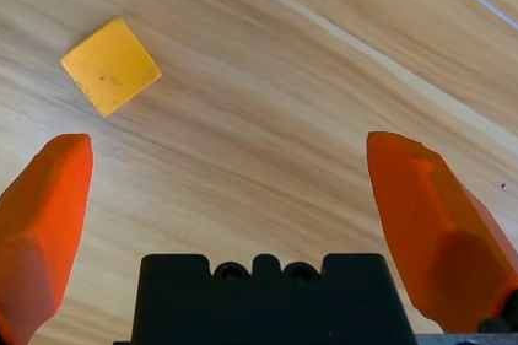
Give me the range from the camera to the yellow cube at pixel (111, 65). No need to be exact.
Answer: 0.29 meters
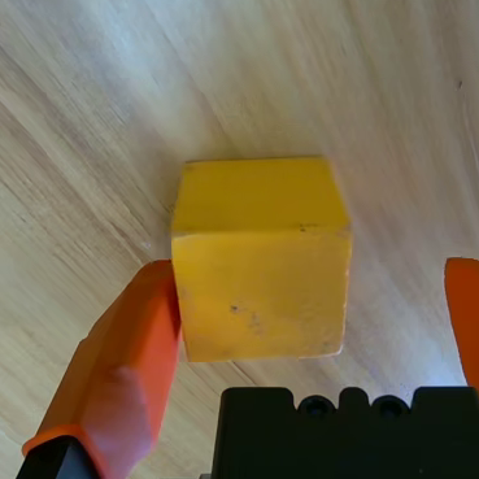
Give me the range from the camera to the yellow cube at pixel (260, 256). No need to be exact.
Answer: 0.11 meters
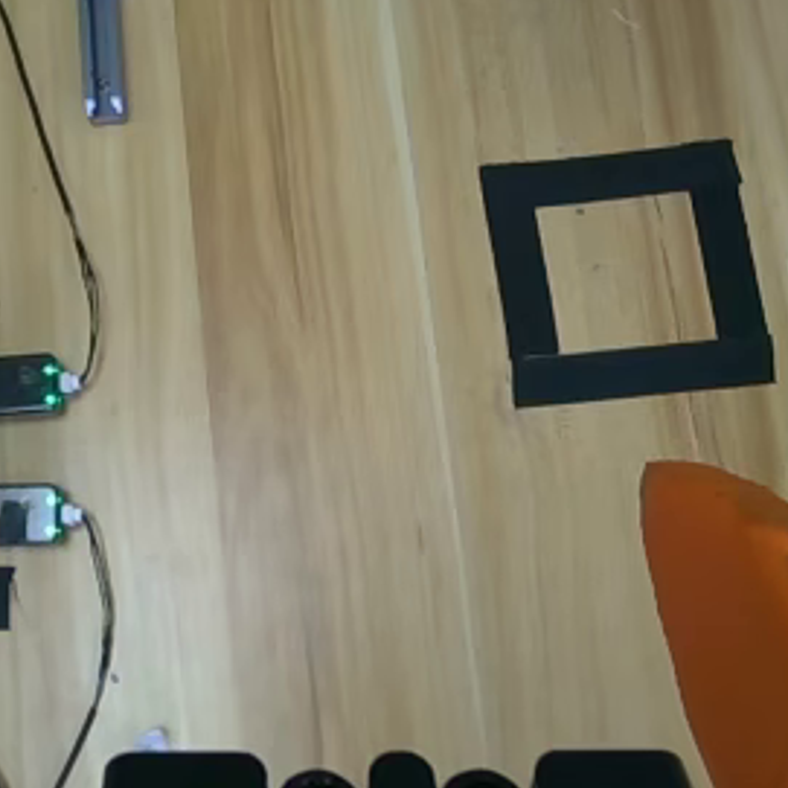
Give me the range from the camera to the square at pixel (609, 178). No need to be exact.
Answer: 0.46 meters
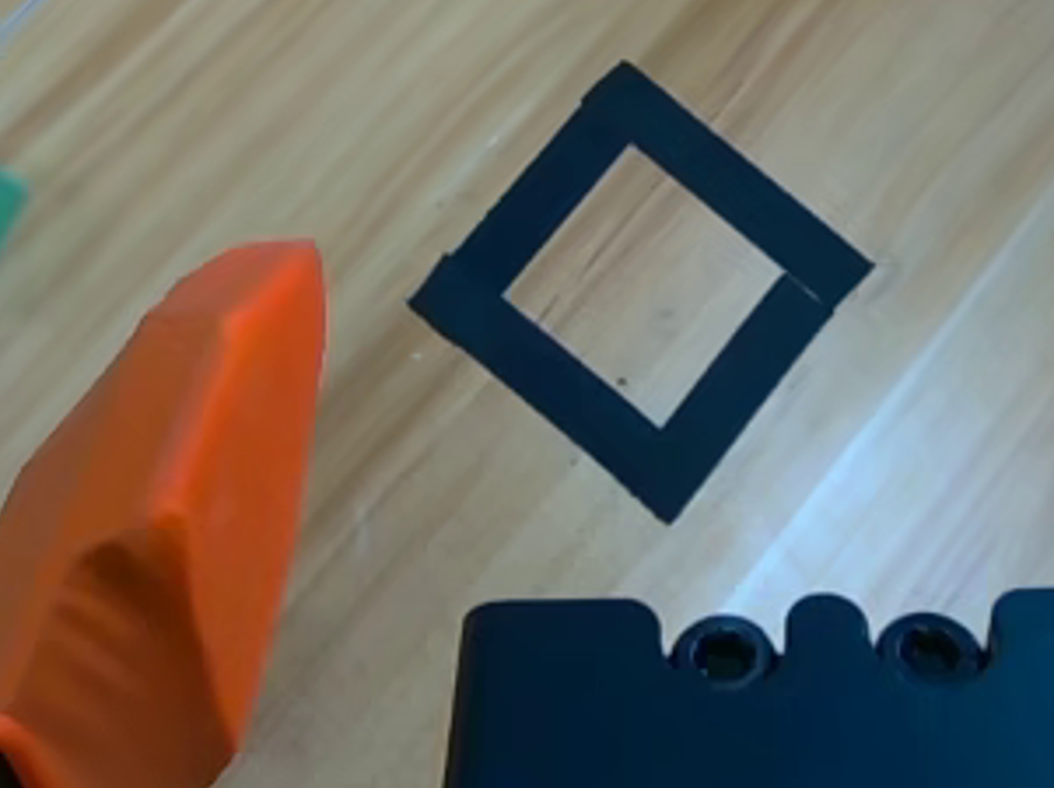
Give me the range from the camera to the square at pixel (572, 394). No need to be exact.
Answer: 0.42 meters
